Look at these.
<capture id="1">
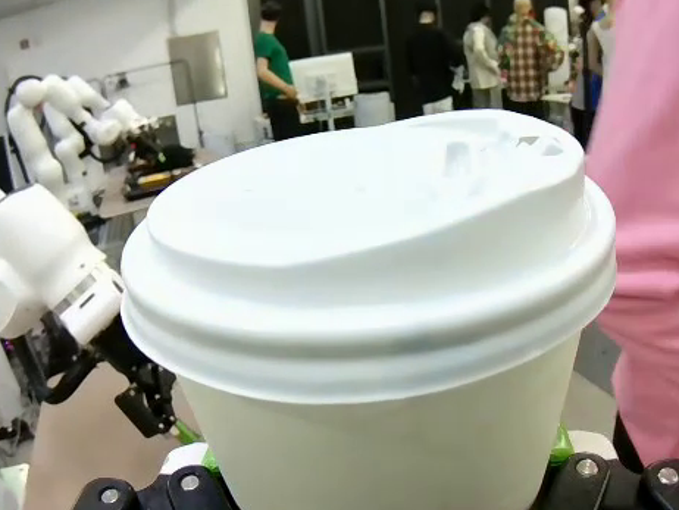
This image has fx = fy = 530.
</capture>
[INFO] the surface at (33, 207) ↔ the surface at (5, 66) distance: 6.04 metres.
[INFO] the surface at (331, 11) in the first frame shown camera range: 6.08 metres.
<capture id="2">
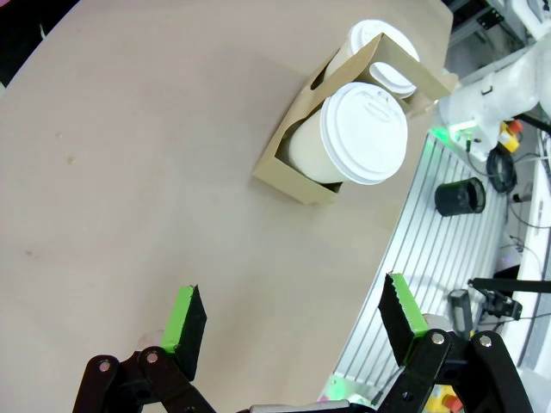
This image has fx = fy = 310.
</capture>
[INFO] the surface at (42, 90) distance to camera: 0.32 metres.
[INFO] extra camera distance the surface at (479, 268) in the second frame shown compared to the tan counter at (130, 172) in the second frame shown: 0.36 metres.
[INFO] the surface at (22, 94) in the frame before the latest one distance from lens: 1.77 metres.
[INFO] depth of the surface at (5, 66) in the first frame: 4.97 metres.
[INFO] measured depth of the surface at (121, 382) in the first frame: 0.86 metres.
